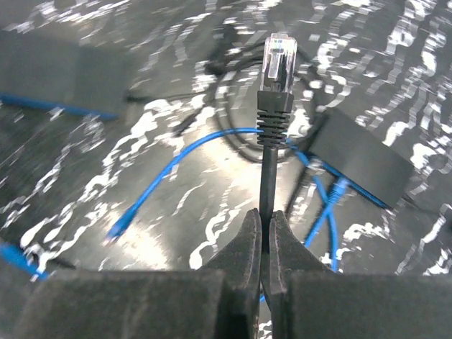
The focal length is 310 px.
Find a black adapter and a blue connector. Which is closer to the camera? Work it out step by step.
Black adapter: at (345, 145), depth: about 40.1 cm
Blue connector: at (121, 226), depth: about 33.6 cm
Comparison: 33.6 < 40.1
Closer to the camera: blue connector
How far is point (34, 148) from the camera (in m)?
0.316
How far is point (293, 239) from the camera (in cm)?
10.4
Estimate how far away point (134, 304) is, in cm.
3.2
